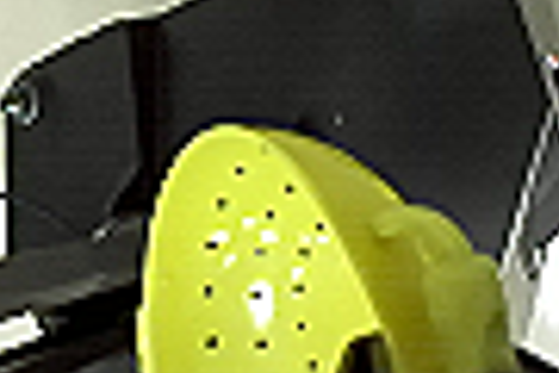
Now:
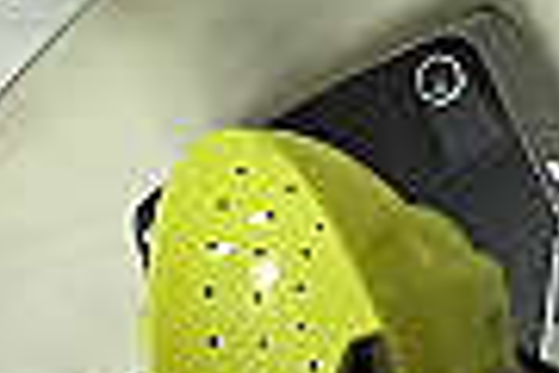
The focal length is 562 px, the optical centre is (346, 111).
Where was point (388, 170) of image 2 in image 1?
[336, 32]
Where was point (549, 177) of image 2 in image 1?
[544, 55]
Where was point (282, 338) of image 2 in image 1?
moved
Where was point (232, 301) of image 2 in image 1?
moved
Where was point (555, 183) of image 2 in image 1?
[550, 66]
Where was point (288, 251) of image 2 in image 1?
moved
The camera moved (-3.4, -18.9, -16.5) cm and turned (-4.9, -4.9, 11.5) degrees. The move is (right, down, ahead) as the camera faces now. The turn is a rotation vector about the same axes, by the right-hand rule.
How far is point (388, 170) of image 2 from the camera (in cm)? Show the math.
Same point in image 1: (336, 32)
Lens distortion: small
With the camera's turn undone = (336, 32) rotated by (4.9, 4.9, -11.5) degrees = (363, -19)
Disparity in y = -19 - 170 = -189 px
Pixels from centre = -19 - 111 = -130 px
Depth = (focal length · move down - pixels from centre · move ahead) / disparity = (562 · (-18.9) - (-130) · (-16.5)) / (-189) = (-10621.8 - 2145) / (-189) = -12766.8 / (-189) = 67.5 cm
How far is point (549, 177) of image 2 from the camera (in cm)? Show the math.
Same point in image 1: (544, 55)
Lens distortion: small
With the camera's turn undone = (544, 55) rotated by (4.9, 4.9, -11.5) degrees = (582, -42)
Disparity in y = -42 - 177 = -219 px
Pixels from centre = -42 - 111 = -153 px
Depth = (focal length · move down - pixels from centre · move ahead) / disparity = (562 · (-18.9) - (-153) · (-16.5)) / (-219) = (-10621.8 - 2524.5) / (-219) = -13146.3 / (-219) = 60.0 cm
